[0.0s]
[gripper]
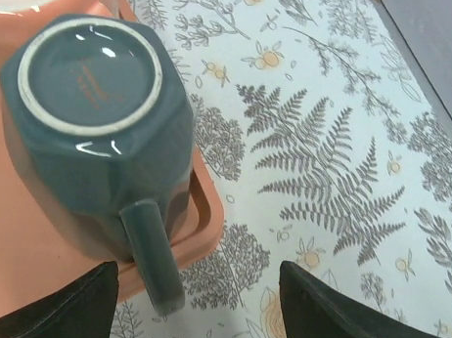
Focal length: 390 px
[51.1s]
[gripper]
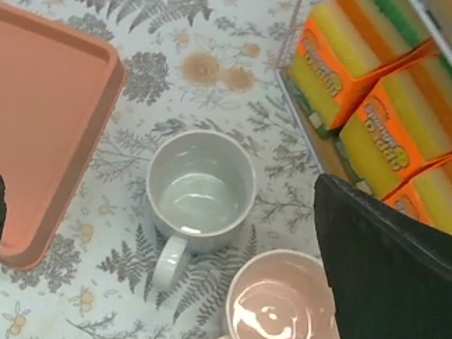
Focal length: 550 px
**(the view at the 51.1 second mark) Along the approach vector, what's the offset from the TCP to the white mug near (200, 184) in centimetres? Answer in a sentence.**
The fingertips would come level with the white mug near (200, 184) after a forward move of 20.3 centimeters.

